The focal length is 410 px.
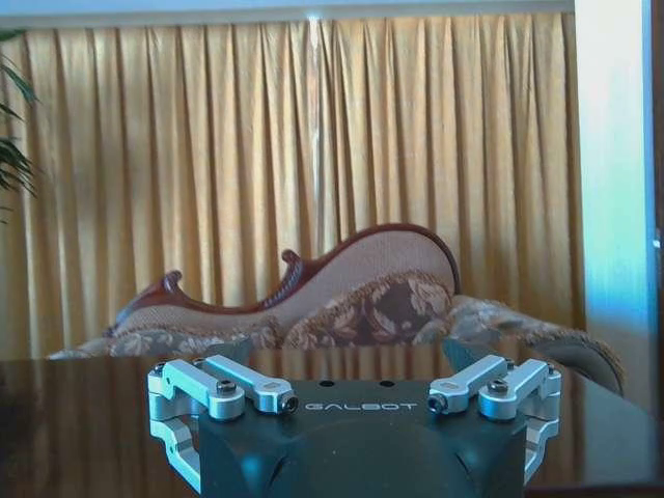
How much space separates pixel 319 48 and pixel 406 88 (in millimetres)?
587

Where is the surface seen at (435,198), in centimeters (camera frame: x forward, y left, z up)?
(252.3, -66.8, 33.1)

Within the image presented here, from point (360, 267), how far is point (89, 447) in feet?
5.037

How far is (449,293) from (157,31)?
2.272m

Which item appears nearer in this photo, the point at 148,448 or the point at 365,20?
the point at 148,448

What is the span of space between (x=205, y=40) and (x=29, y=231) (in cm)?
157.1

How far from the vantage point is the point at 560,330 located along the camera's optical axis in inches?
43.91

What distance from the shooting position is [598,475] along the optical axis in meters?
0.349

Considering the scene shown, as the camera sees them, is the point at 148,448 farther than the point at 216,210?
No

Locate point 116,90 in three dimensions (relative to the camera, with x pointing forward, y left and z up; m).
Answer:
(2.433, 1.276, 0.975)

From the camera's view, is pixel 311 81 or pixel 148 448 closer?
pixel 148 448

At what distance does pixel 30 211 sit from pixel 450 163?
257.2cm

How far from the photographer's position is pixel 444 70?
2.496 metres

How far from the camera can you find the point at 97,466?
392 millimetres

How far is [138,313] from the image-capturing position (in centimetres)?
189.1

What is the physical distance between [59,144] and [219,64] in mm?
1079

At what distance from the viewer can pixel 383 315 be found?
1.666 meters

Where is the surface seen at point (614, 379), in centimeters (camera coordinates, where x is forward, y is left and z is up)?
(109.1, -77.8, -34.6)

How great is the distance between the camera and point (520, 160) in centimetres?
251.3

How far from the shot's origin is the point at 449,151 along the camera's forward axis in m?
2.502

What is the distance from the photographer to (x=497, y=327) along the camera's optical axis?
1.275 meters
